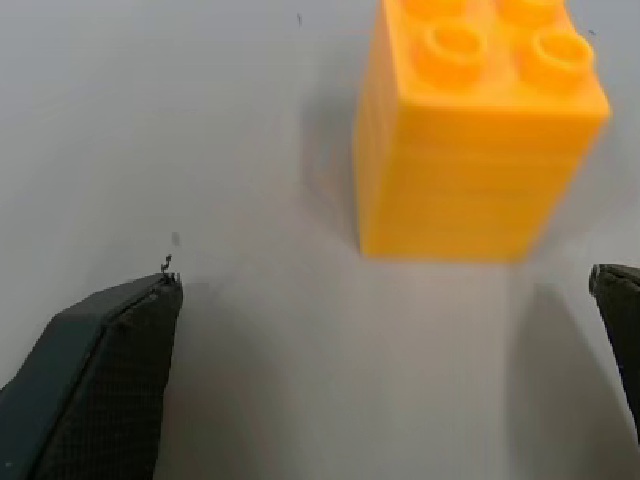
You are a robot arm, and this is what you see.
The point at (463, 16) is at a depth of 98 millimetres.
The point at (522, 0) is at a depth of 95 millimetres.
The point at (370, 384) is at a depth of 99 millimetres.
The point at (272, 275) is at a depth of 110 millimetres.
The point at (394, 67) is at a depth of 90 millimetres.
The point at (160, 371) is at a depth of 84 millimetres.
